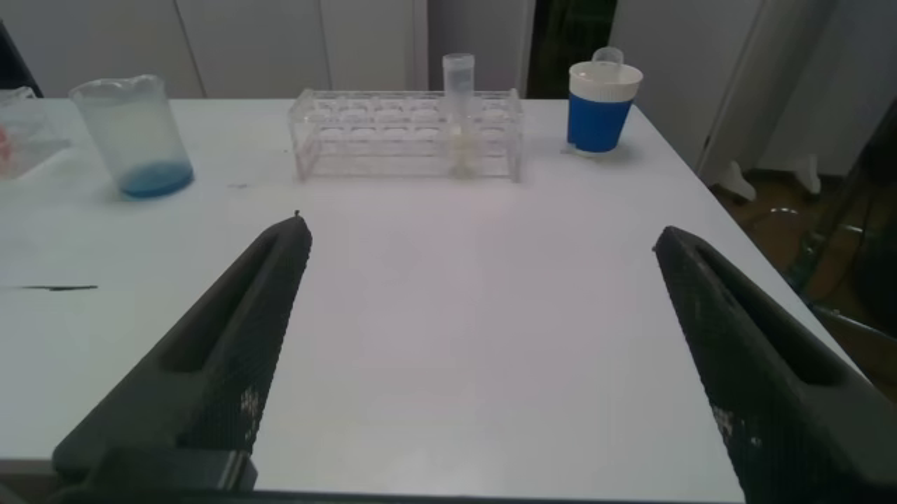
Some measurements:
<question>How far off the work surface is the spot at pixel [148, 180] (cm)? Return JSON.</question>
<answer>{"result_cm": 2.1}</answer>
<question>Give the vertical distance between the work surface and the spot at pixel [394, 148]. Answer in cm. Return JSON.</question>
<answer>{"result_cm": 2.2}</answer>
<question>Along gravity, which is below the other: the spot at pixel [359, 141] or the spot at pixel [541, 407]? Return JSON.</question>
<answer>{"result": "spot at pixel [541, 407]"}</answer>
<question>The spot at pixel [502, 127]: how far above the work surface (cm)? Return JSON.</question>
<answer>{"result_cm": 4.5}</answer>
